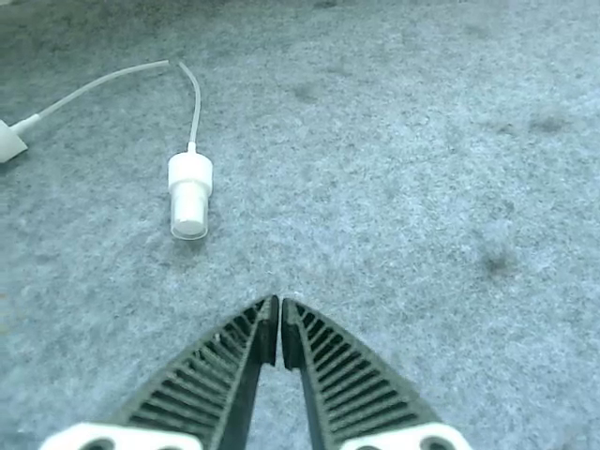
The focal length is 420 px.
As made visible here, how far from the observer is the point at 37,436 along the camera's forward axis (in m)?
0.161

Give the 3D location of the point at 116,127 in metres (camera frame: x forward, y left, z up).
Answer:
(0.258, 0.118, 0.059)

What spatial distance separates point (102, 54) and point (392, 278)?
0.256m

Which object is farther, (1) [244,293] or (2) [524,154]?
(2) [524,154]

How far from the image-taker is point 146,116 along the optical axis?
0.263 metres

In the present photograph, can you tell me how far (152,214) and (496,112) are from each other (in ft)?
0.692

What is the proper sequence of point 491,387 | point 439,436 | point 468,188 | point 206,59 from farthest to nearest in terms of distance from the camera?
point 206,59 → point 468,188 → point 491,387 → point 439,436

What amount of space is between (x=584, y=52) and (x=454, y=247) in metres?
0.203

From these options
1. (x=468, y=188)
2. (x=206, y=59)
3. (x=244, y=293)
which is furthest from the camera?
(x=206, y=59)

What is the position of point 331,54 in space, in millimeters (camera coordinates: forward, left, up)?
(298, -14, 120)

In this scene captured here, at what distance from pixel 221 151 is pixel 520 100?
0.621 feet

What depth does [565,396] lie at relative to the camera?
6.53 inches

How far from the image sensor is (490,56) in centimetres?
29.6

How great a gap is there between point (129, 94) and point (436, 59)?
0.681ft

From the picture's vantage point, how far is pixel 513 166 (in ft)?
0.774

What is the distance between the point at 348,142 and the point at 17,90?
0.222 meters

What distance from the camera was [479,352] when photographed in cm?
17.7

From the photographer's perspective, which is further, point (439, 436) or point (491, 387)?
point (491, 387)

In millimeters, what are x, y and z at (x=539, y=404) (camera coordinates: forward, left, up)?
(165, -89, -70)

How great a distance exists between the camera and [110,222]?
0.711ft

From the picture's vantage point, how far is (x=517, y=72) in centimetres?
28.5

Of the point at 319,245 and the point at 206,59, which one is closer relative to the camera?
the point at 319,245

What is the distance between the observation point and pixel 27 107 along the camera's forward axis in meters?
0.269
